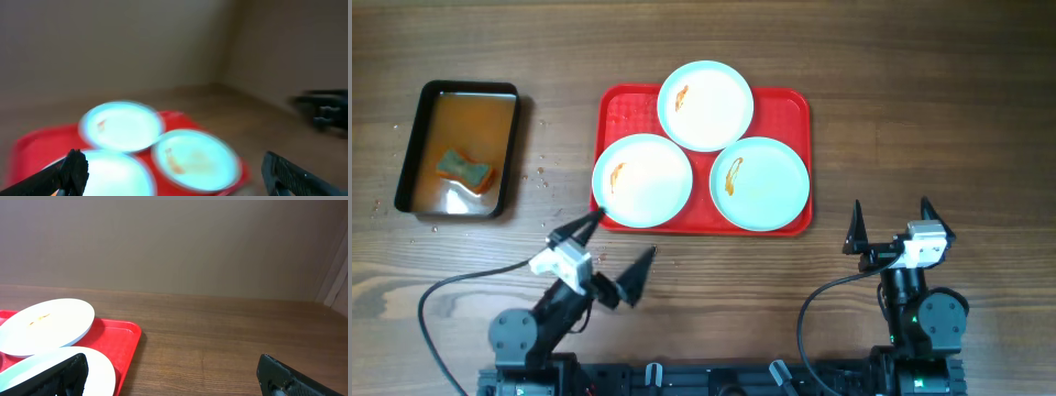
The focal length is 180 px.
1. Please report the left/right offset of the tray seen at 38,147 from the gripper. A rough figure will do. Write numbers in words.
ten inches to the left
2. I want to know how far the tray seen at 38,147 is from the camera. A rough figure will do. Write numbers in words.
thirteen inches
